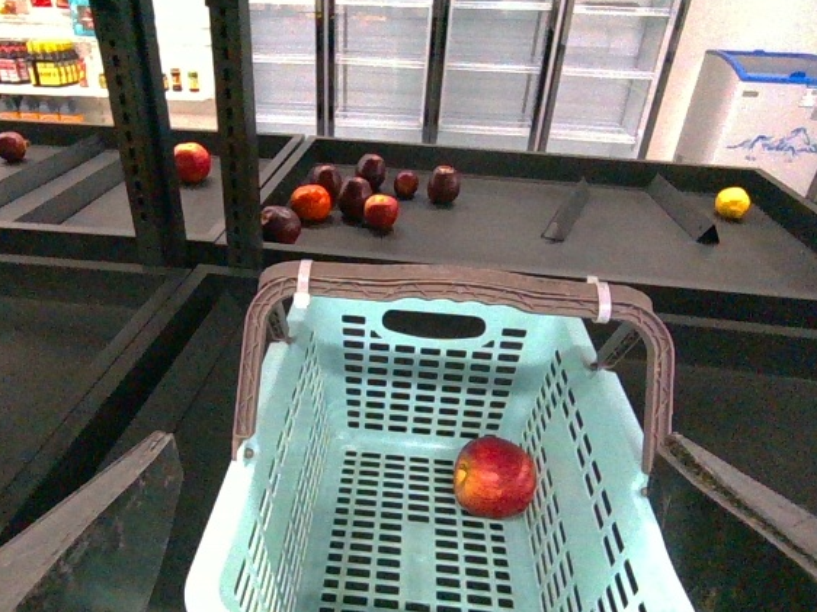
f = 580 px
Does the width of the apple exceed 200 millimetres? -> nope
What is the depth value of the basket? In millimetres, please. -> 658
